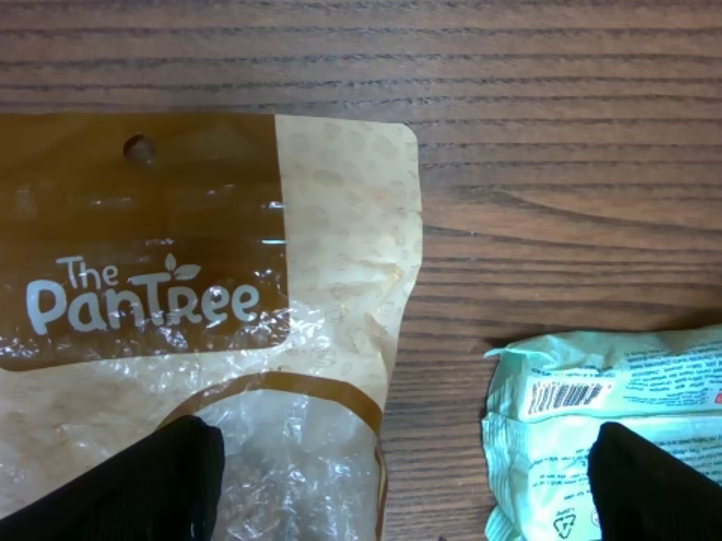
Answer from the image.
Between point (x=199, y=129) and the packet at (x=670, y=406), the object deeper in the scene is the packet at (x=670, y=406).
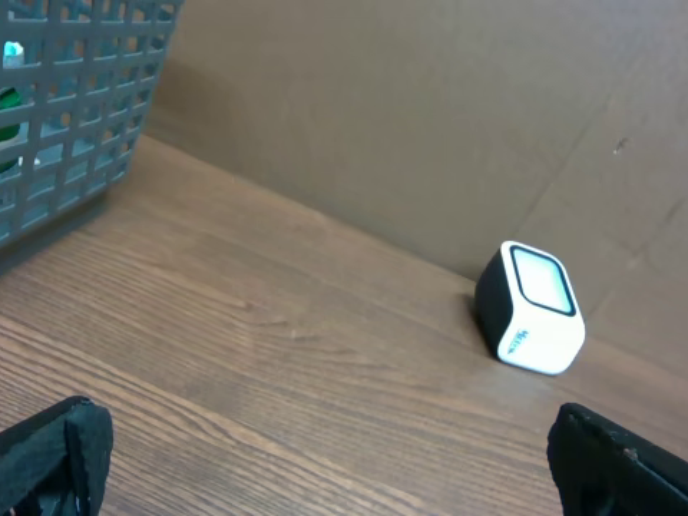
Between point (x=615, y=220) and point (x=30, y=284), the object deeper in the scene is point (x=615, y=220).
